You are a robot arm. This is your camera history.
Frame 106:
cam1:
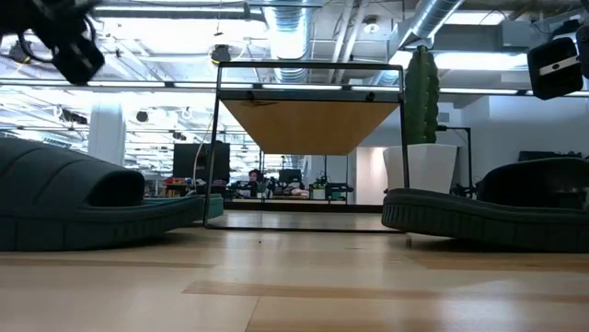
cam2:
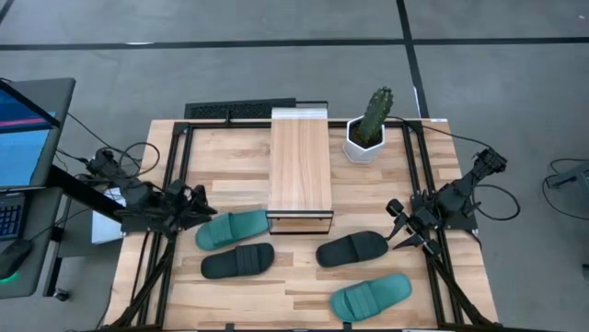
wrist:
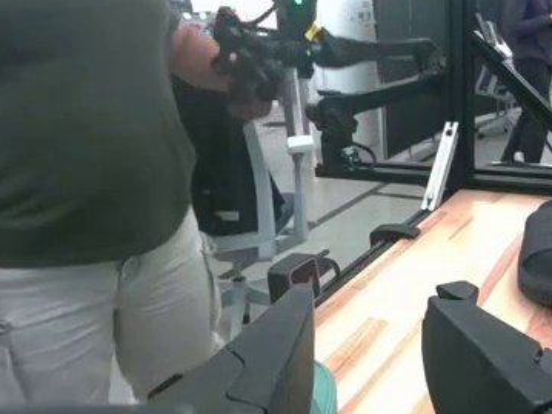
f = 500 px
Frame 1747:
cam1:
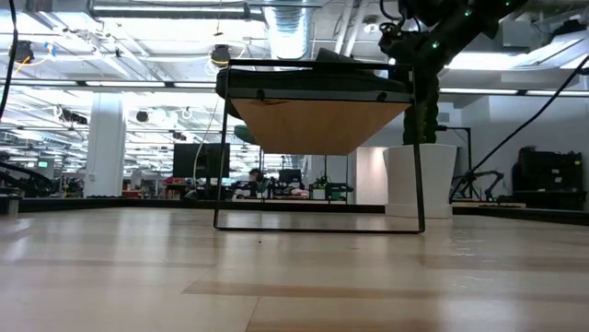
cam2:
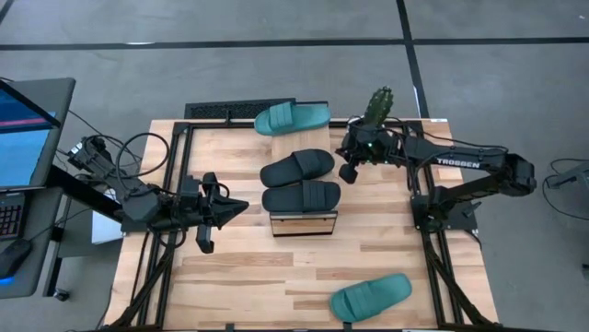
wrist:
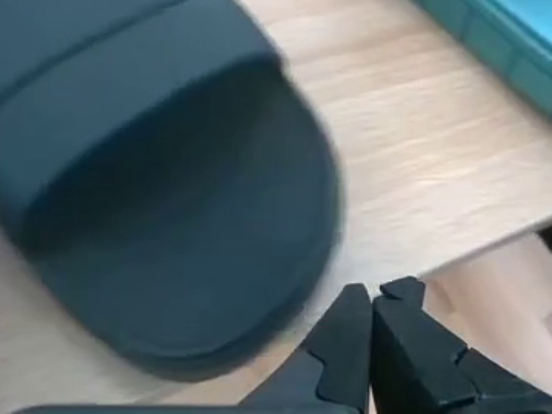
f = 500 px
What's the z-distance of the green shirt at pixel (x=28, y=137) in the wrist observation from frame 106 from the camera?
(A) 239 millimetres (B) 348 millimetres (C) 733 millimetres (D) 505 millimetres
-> (D) 505 millimetres
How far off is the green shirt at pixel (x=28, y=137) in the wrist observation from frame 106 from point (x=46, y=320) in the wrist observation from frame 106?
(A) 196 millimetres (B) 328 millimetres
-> (A) 196 millimetres
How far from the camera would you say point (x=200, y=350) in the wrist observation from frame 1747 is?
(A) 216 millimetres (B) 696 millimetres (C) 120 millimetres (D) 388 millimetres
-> (C) 120 millimetres
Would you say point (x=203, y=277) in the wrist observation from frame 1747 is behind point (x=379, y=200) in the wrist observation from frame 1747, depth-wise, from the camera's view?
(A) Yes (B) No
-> (B) No
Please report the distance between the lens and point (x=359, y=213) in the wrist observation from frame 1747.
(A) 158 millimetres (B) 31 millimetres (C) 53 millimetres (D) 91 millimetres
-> (A) 158 millimetres
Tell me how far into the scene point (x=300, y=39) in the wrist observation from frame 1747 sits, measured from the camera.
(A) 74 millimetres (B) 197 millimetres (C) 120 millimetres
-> (B) 197 millimetres
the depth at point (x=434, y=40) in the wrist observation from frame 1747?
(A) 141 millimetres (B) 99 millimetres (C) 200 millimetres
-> (C) 200 millimetres
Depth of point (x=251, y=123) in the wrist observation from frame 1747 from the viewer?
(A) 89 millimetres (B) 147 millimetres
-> (B) 147 millimetres
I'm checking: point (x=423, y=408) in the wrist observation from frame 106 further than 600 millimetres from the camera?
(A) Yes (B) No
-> (B) No
